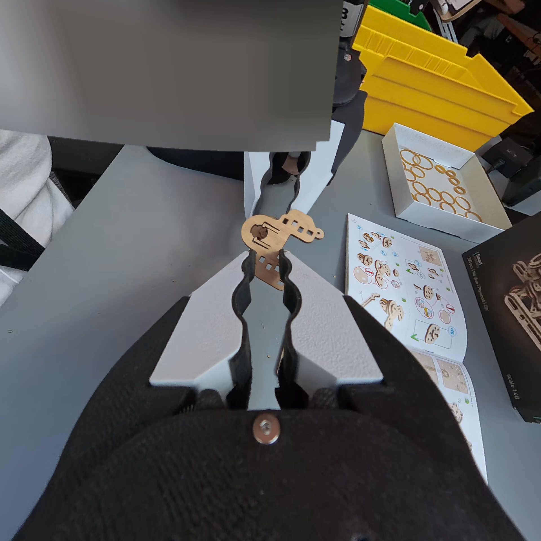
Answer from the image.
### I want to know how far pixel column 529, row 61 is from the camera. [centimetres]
Somewhere near 173.3 centimetres.

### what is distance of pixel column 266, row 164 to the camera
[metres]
0.174 metres from the camera.

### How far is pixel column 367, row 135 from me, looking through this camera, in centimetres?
Somewhere near 40.6 centimetres.

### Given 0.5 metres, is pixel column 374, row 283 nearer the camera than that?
Yes.

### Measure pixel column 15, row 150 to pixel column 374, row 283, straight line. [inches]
The distance is about 14.0 inches.

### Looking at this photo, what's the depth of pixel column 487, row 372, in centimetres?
Close to 24.3 centimetres.

